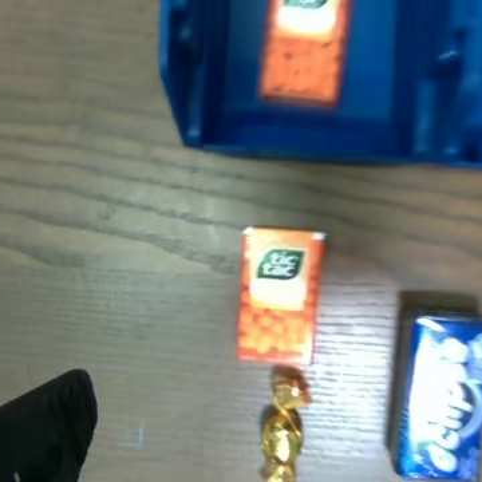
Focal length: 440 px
Is the orange box at [283, 252] found on the right side of the jaws from the camera's view?
Answer: No.
Exercise: find the lateral displacement from the fingertips to the long gold candy at [283, 427]. I need it in centimeters.
Answer: 0.9 cm left.
tcp to the long gold candy at [283, 427] along the approach axis, how far
I need it in centimeters.
Answer: Roughly 7.7 cm.
In the direction the gripper is pointing, how far off is the orange box at [283, 252] in centimeters?
Answer: Roughly 10.8 cm.
